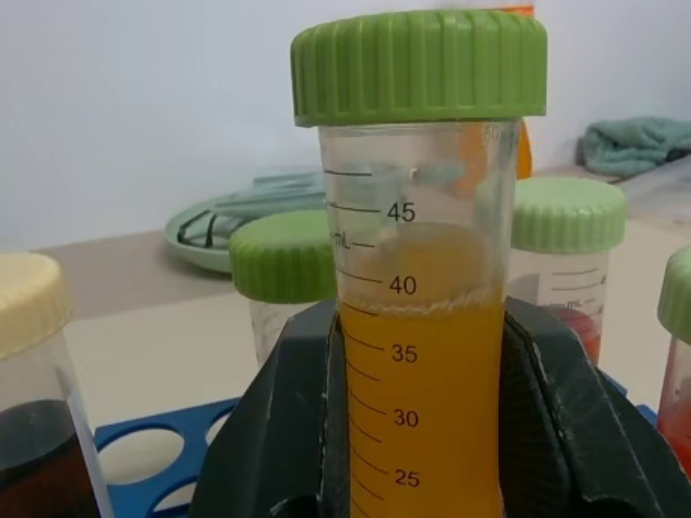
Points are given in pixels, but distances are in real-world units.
From the spot at pixel column 404, row 172 to the spot at pixel column 437, row 23 it is 2 cm.
The estimated depth of the spot at pixel column 571, row 416 from the camera is 6 cm.
The depth of the spot at pixel column 404, row 172 is 7 cm.
The spot at pixel column 545, row 347 lies at roughly 7 cm from the camera.
From where the picture was taken, the spot at pixel column 237, row 18 is about 53 cm away.
The spot at pixel column 437, row 23 sits 6 cm from the camera.
